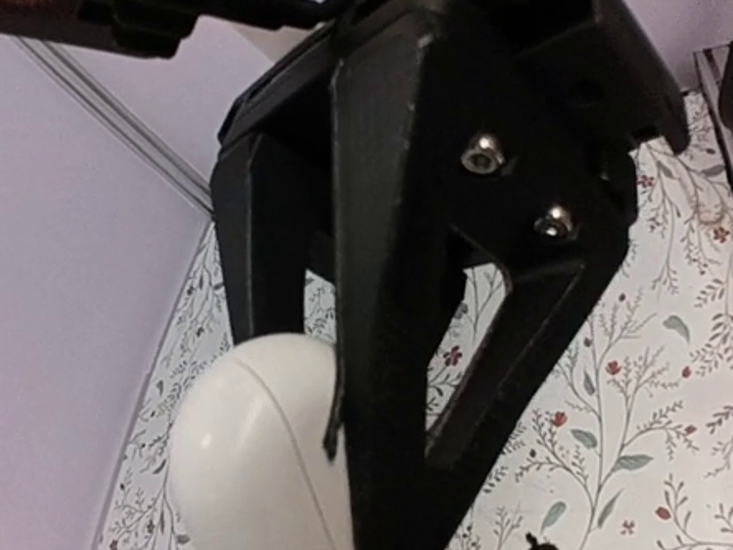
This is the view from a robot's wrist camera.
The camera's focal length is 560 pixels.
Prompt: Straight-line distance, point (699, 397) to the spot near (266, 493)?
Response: Around 14.6 inches.

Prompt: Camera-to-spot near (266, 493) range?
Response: Around 2.8 inches.

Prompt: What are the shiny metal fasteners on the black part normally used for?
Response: They are screws or bolts, used to hold parts together.

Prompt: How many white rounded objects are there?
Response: Just one

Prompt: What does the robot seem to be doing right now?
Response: Gripping a smooth, rounded object

